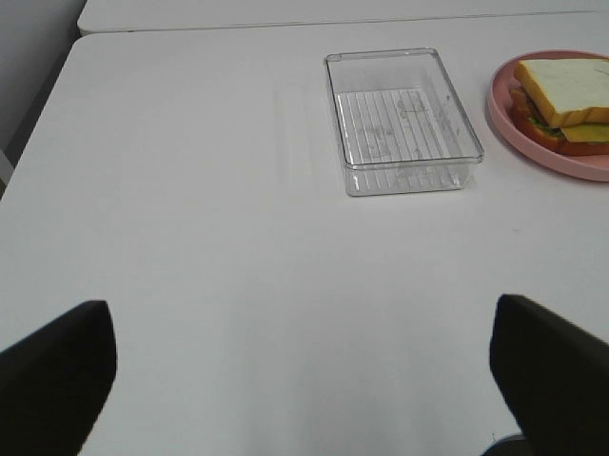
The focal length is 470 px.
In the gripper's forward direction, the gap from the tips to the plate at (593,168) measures 33.6 centimeters.
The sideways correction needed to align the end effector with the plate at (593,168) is 28.6 centimeters to the right.
